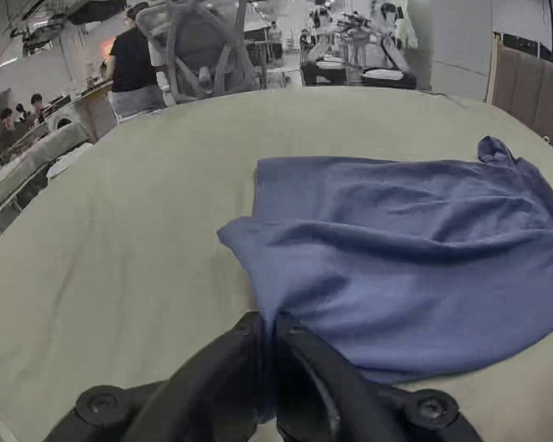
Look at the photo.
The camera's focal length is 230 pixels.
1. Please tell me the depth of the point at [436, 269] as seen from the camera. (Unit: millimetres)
About 177 millimetres.
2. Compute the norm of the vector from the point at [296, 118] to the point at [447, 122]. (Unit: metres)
About 0.450 metres.
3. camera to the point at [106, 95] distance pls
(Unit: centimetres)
Somewhere near 153.6 centimetres.
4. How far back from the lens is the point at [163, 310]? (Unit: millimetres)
The depth is 192 millimetres.
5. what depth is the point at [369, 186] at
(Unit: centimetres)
Its depth is about 26.9 centimetres.
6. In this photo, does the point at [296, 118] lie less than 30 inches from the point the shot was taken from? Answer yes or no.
yes
